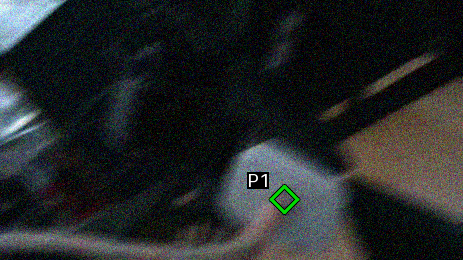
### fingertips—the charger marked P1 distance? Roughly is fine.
13 mm

